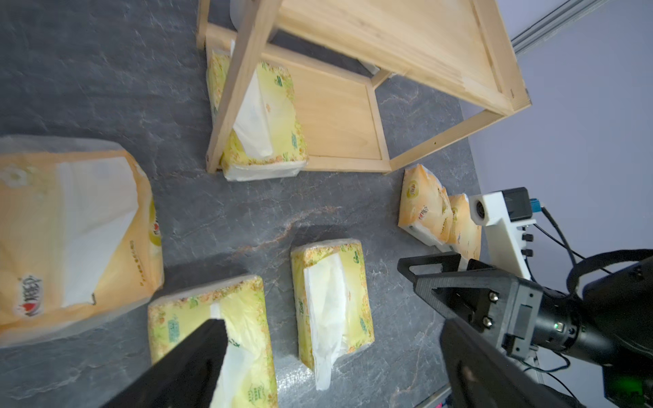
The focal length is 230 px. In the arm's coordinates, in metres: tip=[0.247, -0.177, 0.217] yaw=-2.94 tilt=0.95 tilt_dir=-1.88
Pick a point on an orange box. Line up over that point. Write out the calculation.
Orange box: at (71, 226)
Where the gripper would land: (237, 304)
Offset right in the picture ≈ -0.129 m
Offset up in the picture ≈ 0.058 m
Picture right, in the arm's axes = (cos(yaw), sin(yaw)) = (cos(-2.94), sin(-2.94)) = (-0.980, -0.200)
Picture up, in the arm's axes = (-sin(yaw), cos(yaw)) = (0.200, -0.980)
Move = offset right × picture right + offset up × picture up = -0.129 × (-0.980, -0.200) + 0.058 × (0.200, -0.980) = (0.138, -0.031) m
Goal = tip + move = (0.247, -0.177) + (0.138, -0.031) = (0.385, -0.208) m
Length of the move = √(0.138² + (-0.031)²) = 0.141 m
Lined up to begin with (within 0.02 m)? 0.141 ≥ 0.02, so no
